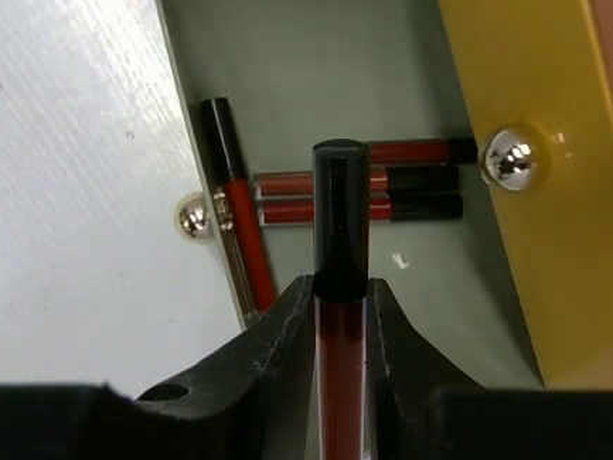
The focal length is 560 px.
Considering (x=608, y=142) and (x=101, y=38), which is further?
(x=101, y=38)

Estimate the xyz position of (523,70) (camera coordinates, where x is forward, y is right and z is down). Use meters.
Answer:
(0.166, 0.067, -0.050)

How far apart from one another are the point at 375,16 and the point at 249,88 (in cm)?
6.8

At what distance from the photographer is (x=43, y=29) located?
0.917 feet

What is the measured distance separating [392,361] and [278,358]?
0.061 feet

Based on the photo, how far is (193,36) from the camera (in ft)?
0.78

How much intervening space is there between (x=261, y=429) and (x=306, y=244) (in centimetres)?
21.3

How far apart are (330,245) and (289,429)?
51 mm

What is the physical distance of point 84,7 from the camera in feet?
0.92

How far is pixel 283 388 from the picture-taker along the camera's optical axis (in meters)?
0.09

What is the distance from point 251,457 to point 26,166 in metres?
0.26

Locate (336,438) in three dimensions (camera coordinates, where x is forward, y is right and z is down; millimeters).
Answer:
(159, 9, 59)

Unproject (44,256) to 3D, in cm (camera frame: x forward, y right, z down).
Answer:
(28.7, -12.9, 1.3)

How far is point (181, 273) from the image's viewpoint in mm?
296

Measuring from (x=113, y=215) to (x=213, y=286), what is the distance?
6.1 centimetres

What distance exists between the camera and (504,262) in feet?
0.90

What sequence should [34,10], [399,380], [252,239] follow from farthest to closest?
[34,10], [252,239], [399,380]

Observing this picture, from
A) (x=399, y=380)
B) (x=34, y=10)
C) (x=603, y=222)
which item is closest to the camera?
(x=399, y=380)

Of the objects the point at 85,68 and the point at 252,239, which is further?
the point at 85,68

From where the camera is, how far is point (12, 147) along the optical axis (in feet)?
0.93

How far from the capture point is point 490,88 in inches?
7.34

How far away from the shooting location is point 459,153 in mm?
275

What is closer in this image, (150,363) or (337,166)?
(337,166)
